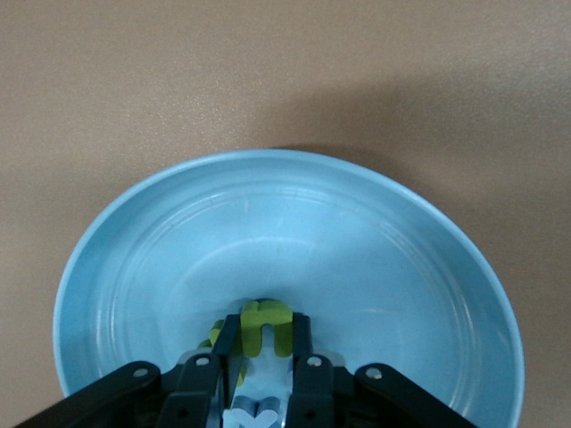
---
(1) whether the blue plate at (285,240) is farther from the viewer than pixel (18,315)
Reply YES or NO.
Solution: NO.
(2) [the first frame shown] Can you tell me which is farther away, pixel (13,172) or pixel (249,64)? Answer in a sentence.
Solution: In terms of distance to the camera, between pixel (13,172) and pixel (249,64) the larger belongs to pixel (13,172).
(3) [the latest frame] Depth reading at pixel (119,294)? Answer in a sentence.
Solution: Pixel (119,294) is at a depth of 164 mm.
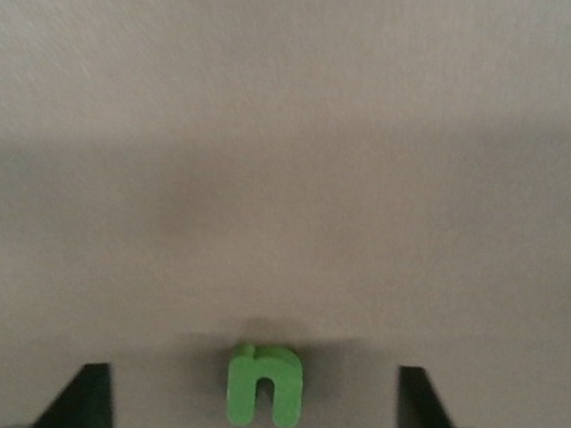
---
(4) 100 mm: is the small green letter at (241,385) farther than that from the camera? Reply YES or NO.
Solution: YES.
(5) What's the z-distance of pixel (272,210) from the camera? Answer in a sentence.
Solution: Pixel (272,210) has a depth from the camera of 166 mm.
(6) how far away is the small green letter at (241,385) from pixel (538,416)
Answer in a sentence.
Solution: The Euclidean distance from pixel (538,416) to the small green letter at (241,385) measures 96 mm.
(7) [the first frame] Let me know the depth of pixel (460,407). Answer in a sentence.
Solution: Along the camera's viewing axis, pixel (460,407) is 154 mm out.
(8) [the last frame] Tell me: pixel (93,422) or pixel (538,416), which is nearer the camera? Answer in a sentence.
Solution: Checking pixel (93,422) against pixel (538,416), the one with less depth is pixel (93,422).
